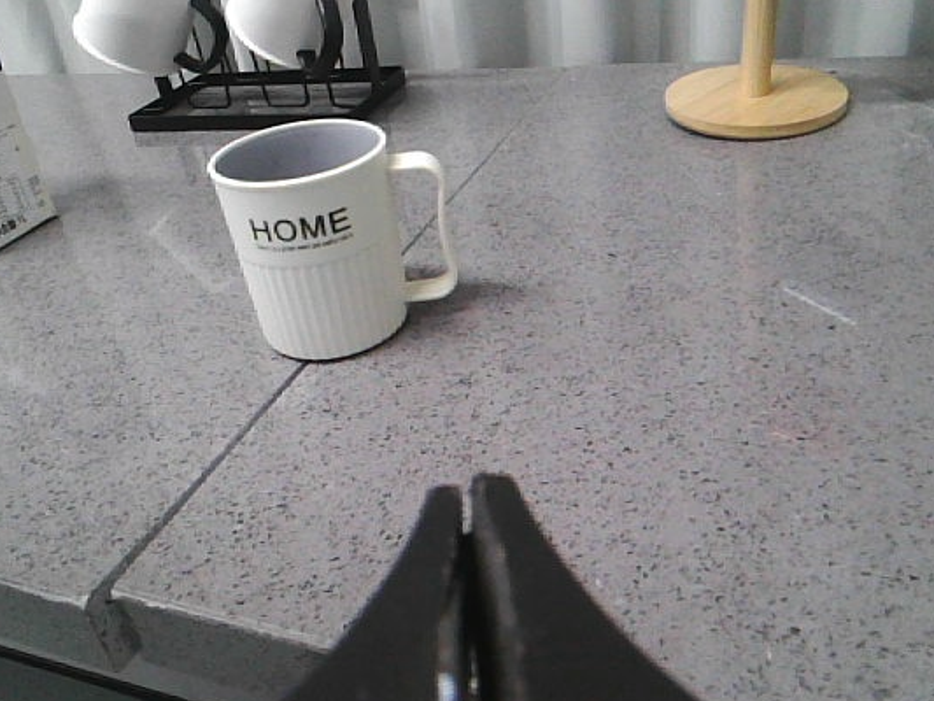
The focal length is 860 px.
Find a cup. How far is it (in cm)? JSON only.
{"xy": [302, 188], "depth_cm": 37.2}
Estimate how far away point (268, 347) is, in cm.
44.1
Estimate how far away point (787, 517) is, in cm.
30.4
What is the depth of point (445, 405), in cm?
38.3
